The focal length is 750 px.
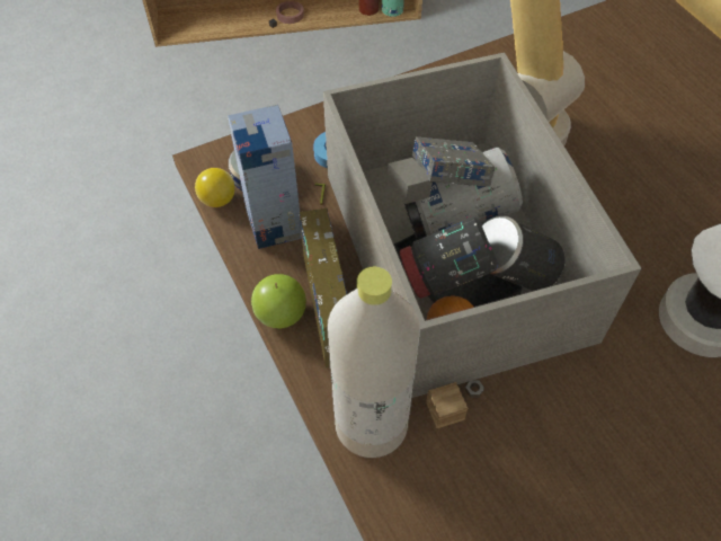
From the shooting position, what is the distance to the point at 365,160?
1115 millimetres

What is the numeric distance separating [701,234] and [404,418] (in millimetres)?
401

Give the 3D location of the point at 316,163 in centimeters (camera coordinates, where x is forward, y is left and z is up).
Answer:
(114.6, 6.8, 16.3)

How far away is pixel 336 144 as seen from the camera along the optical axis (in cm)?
99.6

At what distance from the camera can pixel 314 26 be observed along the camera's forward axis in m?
2.542

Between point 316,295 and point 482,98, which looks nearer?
point 316,295

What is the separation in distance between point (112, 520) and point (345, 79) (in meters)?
1.482

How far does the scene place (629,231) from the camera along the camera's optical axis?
42.16 inches

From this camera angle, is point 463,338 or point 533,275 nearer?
point 463,338

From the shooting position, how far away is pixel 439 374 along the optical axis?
0.895 meters

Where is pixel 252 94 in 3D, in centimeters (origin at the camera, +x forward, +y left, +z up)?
(236.9, 34.1, 55.9)

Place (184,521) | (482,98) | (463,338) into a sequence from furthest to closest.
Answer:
(184,521), (482,98), (463,338)

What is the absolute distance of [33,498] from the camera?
1644 mm

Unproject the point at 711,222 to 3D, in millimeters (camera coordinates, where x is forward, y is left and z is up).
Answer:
(1080, -507, 69)

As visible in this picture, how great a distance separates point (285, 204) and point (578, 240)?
0.381 metres

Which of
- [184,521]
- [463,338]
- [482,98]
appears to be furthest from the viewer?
[184,521]

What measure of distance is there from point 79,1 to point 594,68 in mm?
2043

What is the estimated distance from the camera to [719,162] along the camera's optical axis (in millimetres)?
1145

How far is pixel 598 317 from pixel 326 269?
334mm

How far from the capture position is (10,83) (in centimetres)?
239.9

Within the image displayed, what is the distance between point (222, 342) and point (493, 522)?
1142 mm

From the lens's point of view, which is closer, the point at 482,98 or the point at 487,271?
the point at 487,271

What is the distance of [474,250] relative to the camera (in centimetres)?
87.0
